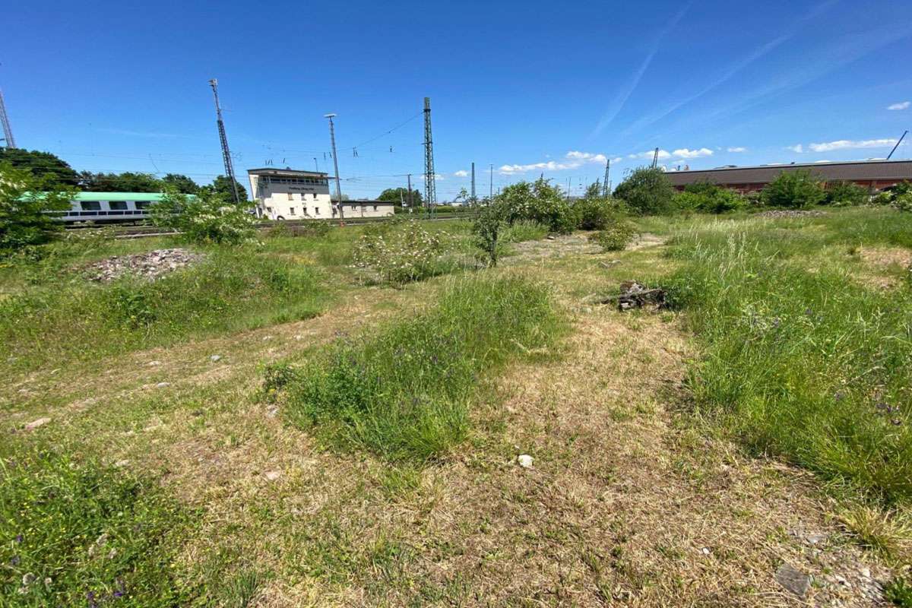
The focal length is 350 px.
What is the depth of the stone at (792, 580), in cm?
158.8
